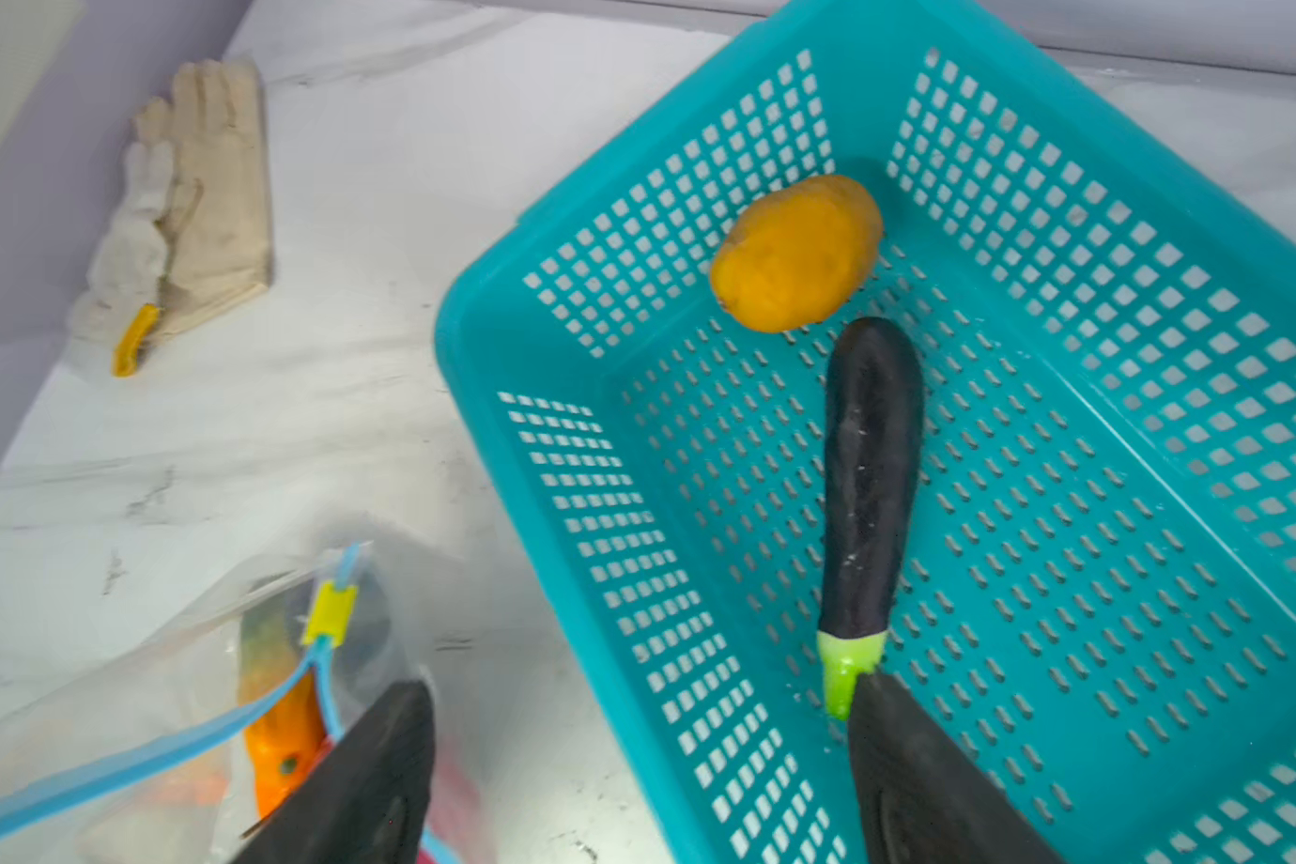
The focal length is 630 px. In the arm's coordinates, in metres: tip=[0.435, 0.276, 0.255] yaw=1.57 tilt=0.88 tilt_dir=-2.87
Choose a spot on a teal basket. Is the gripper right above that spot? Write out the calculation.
Teal basket: pixel (1223, 630)
Spot straight below the gripper: (781, 640)
Offset right in the image: about 0.175 m
Offset up in the image: about 0.004 m
Image right, in the arm's axes = (cos(yaw), sin(yaw)) = (cos(1.57), sin(1.57)) = (0.001, 1.000)
Image up, in the arm's axes = (-sin(yaw), cos(yaw)) = (-1.000, 0.001)
Move = offset right * image right + offset up * image up = 0.175 * (0.001, 1.000) + 0.004 * (-1.000, 0.001) = (-0.004, 0.175) m
Target = tip + move = (0.435, 0.276) + (-0.004, 0.175) = (0.431, 0.451) m
Length of the move = sqrt((-0.004)^2 + 0.175^2) = 0.175 m
Lined up (within 0.02 m)? 0.175 >= 0.02, so no
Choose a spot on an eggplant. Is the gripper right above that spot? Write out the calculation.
Eggplant: pixel (872, 372)
Spot straight below the gripper: (781, 640)
Offset right in the image: about 0.054 m
Offset up in the image: about 0.107 m
Image right, in the arm's axes = (cos(yaw), sin(yaw)) = (cos(1.57), sin(1.57)) = (0.001, 1.000)
Image up, in the arm's axes = (-sin(yaw), cos(yaw)) = (-1.000, 0.001)
Move = offset right * image right + offset up * image up = 0.054 * (0.001, 1.000) + 0.107 * (-1.000, 0.001) = (-0.107, 0.054) m
Target = tip + move = (0.435, 0.276) + (-0.107, 0.054) = (0.328, 0.330) m
Length of the move = sqrt((-0.107)^2 + 0.054^2) = 0.120 m
Lined up (within 0.02 m)? 0.120 >= 0.02, so no
